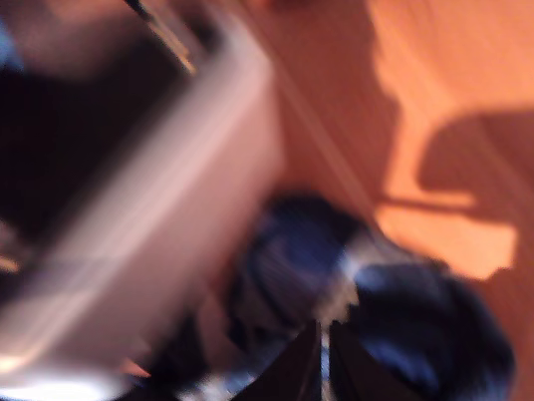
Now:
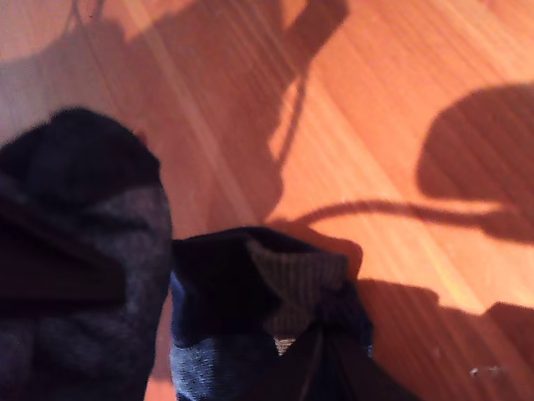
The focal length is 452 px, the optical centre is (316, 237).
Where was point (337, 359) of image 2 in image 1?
on the gripper
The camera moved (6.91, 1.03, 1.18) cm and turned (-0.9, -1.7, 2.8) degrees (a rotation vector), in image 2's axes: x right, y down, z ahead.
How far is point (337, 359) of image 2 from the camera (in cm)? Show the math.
Same point in image 1: it moves with the camera, so can't triangulate
Depth by eye ≈ 10.5 cm
